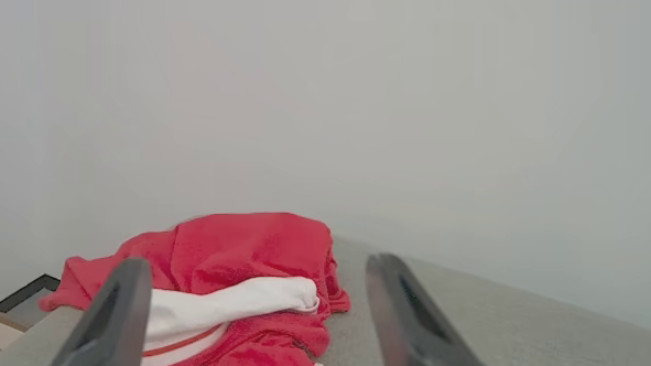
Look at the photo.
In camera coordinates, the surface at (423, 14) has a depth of 0.611 m.
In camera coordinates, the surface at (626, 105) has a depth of 0.602 m.
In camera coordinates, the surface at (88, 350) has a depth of 0.076 m.
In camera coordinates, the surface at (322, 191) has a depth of 0.716 m.
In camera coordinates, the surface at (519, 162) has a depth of 0.648 m.
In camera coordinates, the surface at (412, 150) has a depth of 0.670 m.
